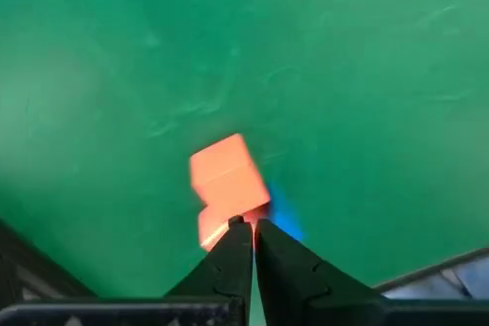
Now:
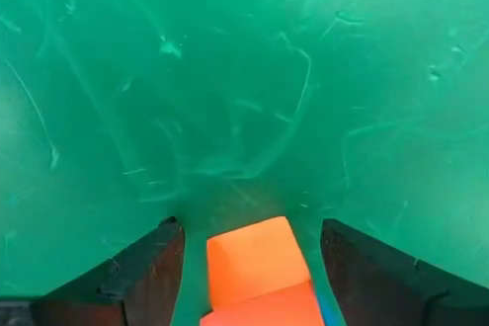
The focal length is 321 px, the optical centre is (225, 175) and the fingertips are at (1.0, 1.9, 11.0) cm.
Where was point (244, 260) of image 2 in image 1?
[214, 160]
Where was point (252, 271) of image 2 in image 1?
[217, 167]
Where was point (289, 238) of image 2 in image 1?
[241, 144]
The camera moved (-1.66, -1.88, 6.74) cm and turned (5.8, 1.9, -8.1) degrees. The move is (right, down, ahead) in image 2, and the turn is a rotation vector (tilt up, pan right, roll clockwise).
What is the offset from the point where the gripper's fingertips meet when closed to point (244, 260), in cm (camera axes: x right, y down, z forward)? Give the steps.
Same point in image 1: (214, 160)
Lens distortion: small
Without the rotation = (214, 160) rotated by (-5.8, -1.9, 8.1) degrees = (203, 190)
Parallax in y = 190 - 260 = -70 px
Pixels from centre = 190 - 175 = 15 px
Depth = (focal length × move down - pixels from centre × move ahead) / parallax = (321 × (-1.88) - 15 × 6.74) / (-70) = (-603.48 - 101.1) / (-70) = -704.58 / (-70) = 10.1 cm
Right of the camera = (x - centre x) × depth / focal length = (244 - 225) × 10.1 / 321 = 0.6 cm
Down from the camera = (y - centre y) × depth / focal length = (260 - 175) × 10.1 / 321 = 2.7 cm
From the fingertips = (right, down, depth) - fingertips = (0.6, 2.7, 10.1) - (1.0, 1.9, 11.0) = (-0.4, 0.8, -0.9) cm
Between the fingers? yes
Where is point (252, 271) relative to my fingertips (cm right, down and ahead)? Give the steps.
Same point in image 1: (217, 167)
Lens distortion: small
Without the rotation = (217, 167) rotated by (-5.8, -1.9, 8.1) degrees = (205, 198)
Parallax in y = 198 - 271 = -73 px
Pixels from centre = 198 - 175 = 23 px
Depth = (focal length × move down - pixels from centre × move ahead) / parallax = (321 × (-1.88) - 23 × 6.74) / (-73) = (-603.48 - 155.02) / (-73) = -758.5 / (-73) = 10.4 cm
Right of the camera = (x - centre x) × depth / focal length = (252 - 225) × 10.4 / 321 = 0.9 cm
Down from the camera = (y - centre y) × depth / focal length = (271 - 175) × 10.4 / 321 = 3.1 cm
From the fingertips = (right, down, depth) - fingertips = (0.9, 3.1, 10.4) - (1.0, 1.9, 11.0) = (-0.1, 1.2, -0.6) cm
Between the fingers? yes
